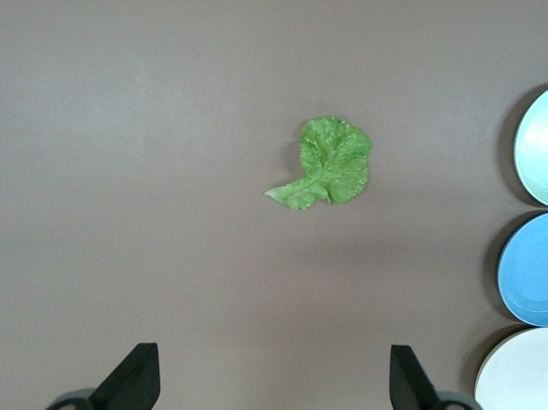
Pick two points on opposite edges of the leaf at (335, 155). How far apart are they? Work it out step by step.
True span ~ 14.0 cm
Edges: (304, 208), (352, 126)
Span in pixels = sqrt((352 - 304)**2 + (208 - 126)**2) = 95 px
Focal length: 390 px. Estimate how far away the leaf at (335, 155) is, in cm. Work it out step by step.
Depth = focal length * true span / span in pixels = 390 * 14.0 / 95 = 57.5 cm
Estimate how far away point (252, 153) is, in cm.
58.2
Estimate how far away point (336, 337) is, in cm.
64.8
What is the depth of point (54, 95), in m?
0.543
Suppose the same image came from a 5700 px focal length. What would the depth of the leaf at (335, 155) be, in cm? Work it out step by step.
Depth = focal length * true span / span in pixels = 5700 * 14.0 / 95 = 840.0 cm
